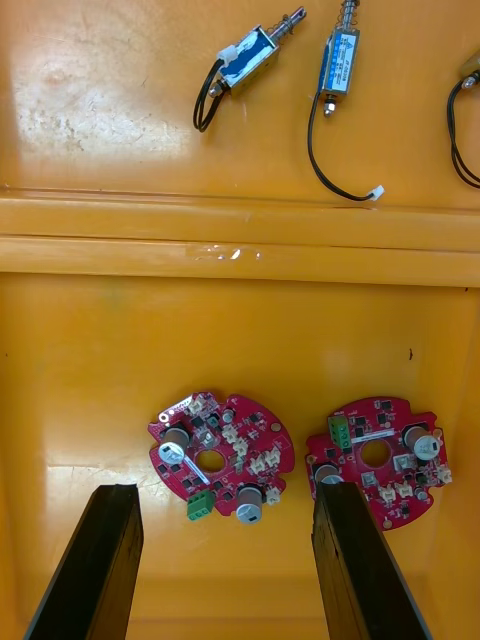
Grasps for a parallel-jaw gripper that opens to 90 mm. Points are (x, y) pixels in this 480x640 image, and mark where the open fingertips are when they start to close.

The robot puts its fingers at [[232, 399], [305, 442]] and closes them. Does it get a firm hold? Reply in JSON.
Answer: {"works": false, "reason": "finger_hits_object"}

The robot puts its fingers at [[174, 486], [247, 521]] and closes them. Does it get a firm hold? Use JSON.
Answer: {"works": true}

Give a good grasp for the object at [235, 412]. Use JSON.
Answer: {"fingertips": [[236, 377], [288, 491]]}

